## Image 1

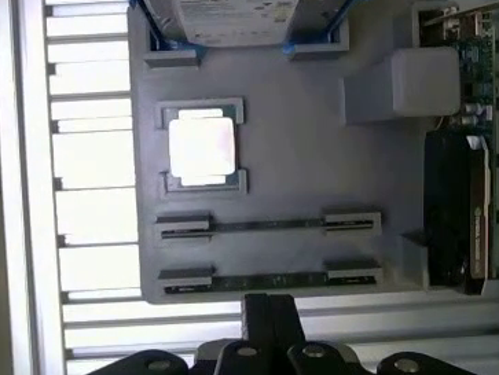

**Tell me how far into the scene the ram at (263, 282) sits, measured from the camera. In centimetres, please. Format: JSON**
{"answer_cm": 37.1}

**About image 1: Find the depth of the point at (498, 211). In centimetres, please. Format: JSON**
{"answer_cm": 38.2}

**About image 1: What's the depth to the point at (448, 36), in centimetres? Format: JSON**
{"answer_cm": 31.4}

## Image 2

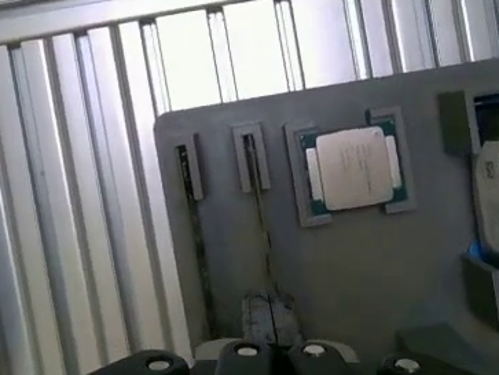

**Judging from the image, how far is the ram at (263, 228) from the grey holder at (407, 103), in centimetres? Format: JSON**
{"answer_cm": 10.8}

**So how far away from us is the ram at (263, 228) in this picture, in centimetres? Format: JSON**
{"answer_cm": 31.0}

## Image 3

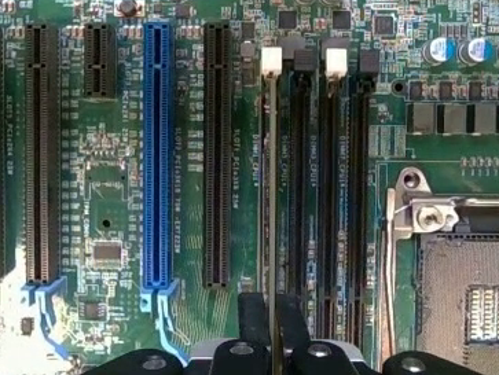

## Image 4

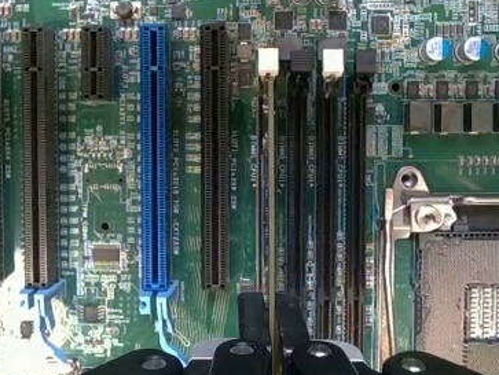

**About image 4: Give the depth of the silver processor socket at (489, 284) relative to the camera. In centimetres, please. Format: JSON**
{"answer_cm": 19.5}

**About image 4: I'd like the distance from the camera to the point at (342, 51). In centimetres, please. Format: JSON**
{"answer_cm": 17.0}

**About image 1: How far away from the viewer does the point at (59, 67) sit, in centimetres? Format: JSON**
{"answer_cm": 36.4}

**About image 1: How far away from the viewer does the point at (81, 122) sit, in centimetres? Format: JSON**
{"answer_cm": 36.9}

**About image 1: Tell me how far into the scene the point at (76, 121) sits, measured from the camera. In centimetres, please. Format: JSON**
{"answer_cm": 36.9}

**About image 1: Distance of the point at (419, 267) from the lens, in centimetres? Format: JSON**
{"answer_cm": 34.9}

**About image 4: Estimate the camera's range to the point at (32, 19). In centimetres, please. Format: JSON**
{"answer_cm": 18.5}

